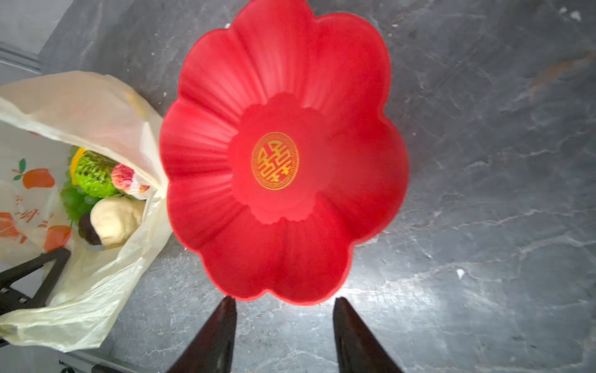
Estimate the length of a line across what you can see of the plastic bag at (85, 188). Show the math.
True span: about 29.5 cm
Endpoints: (85, 72), (85, 348)
Span in the image = 348 - 72 = 276 px
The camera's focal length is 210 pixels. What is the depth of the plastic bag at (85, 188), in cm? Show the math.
Distance from the camera = focal length * true span / span in the image = 210 * 29.5 / 276 = 22.4 cm
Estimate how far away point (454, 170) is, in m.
0.16
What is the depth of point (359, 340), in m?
0.06
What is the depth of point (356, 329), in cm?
6.8
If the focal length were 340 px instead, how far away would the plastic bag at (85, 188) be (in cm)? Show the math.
Distance from the camera = focal length * true span / span in the image = 340 * 29.5 / 276 = 36.3 cm
